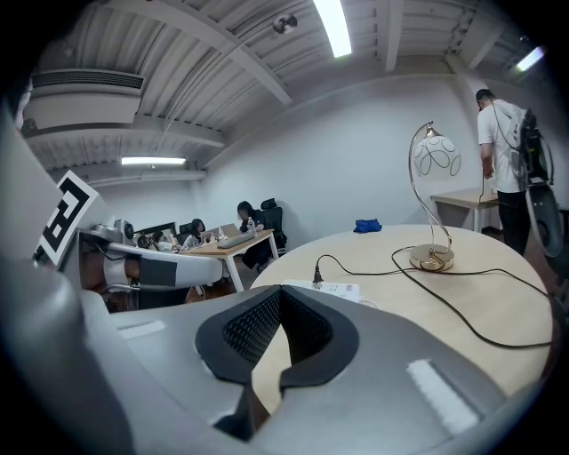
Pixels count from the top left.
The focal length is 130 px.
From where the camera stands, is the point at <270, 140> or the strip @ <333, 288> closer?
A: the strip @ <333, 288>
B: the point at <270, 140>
A: the strip @ <333, 288>
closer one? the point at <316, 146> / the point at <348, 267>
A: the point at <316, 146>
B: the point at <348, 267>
B: the point at <348, 267>
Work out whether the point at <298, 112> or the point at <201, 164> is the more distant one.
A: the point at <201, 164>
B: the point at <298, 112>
A: the point at <201, 164>
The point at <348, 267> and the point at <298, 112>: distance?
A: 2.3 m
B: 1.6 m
A: 2.3 m
